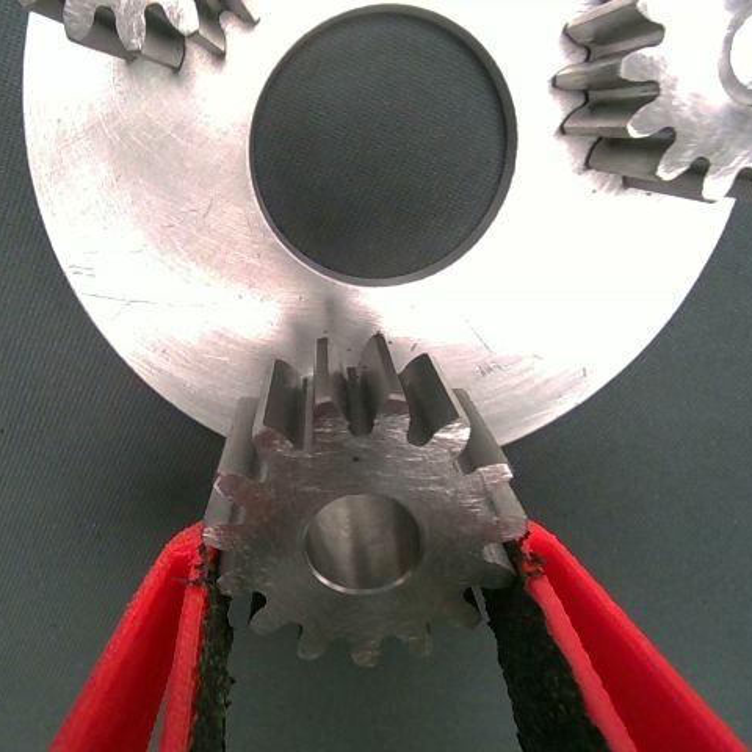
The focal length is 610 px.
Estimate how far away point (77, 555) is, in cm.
15.7
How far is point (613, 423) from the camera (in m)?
0.137
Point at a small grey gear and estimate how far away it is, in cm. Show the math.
Pixel: (364, 533)
Opposite edges: (221, 588), (485, 426)
Size in the image = √((485 − 221)² + (588 − 426)²) = 310 px
Actual size ≈ 4.1 cm
Distance = focal length × actual size ÷ size in the image = 610 × 4.1 ÷ 310 = 8.1 cm
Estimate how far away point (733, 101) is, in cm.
8.3
